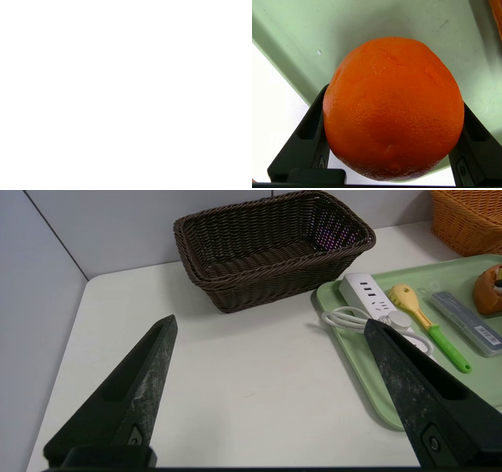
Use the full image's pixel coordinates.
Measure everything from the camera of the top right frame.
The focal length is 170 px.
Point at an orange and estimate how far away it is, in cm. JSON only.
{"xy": [394, 109], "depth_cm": 6.6}
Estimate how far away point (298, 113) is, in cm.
14.9
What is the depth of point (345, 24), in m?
0.115
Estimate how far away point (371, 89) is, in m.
0.068
